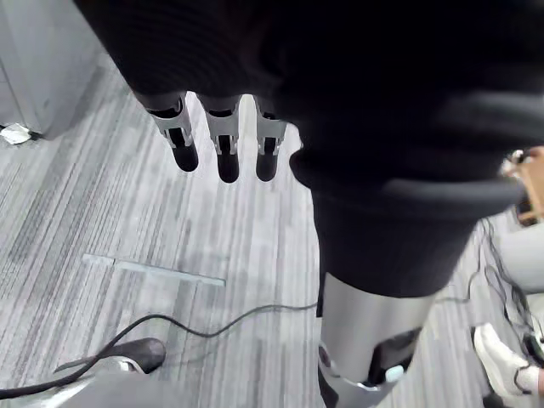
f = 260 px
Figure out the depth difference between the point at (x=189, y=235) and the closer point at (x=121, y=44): approx. 569 millimeters
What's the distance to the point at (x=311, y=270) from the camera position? approx. 745 millimeters
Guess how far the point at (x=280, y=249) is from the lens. approx. 724 millimeters
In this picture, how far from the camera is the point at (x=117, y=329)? approx. 495 millimeters
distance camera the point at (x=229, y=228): approx. 682 millimeters
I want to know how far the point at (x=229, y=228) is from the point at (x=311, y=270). approx. 267 millimeters
